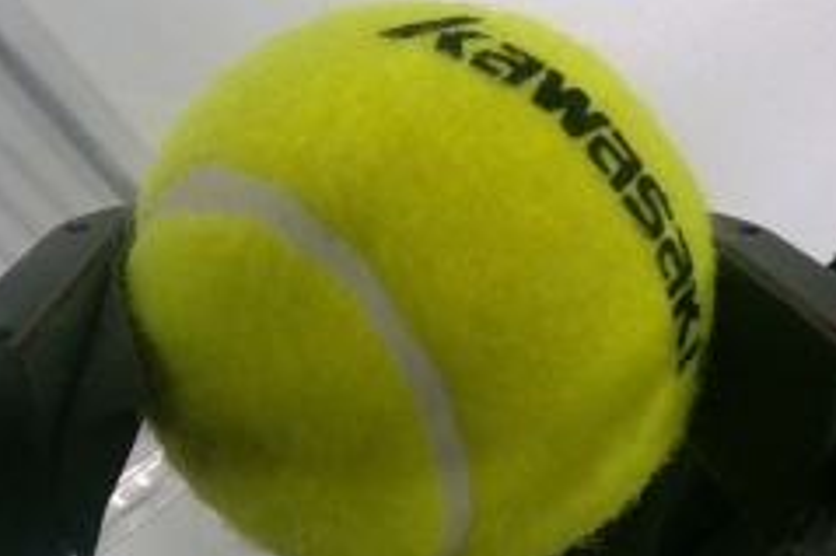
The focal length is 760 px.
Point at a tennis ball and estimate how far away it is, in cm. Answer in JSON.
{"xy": [424, 260], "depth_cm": 7.8}
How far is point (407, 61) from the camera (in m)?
0.083
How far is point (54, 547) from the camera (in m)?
0.082
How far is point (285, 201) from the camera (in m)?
0.081
